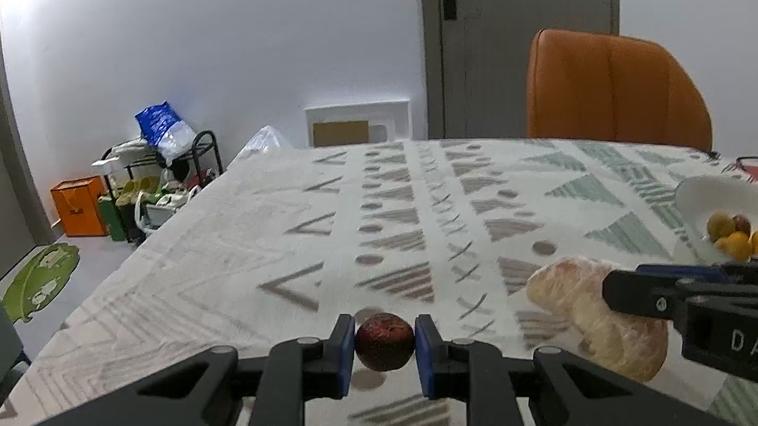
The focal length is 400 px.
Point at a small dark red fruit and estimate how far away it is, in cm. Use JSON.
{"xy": [384, 347], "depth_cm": 12.8}
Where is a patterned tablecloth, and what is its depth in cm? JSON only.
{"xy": [391, 205], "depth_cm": 34.9}
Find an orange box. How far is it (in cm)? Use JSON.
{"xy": [78, 208], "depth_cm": 177.9}
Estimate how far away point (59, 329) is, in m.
0.212
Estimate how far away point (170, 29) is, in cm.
146.3
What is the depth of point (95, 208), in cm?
177.8
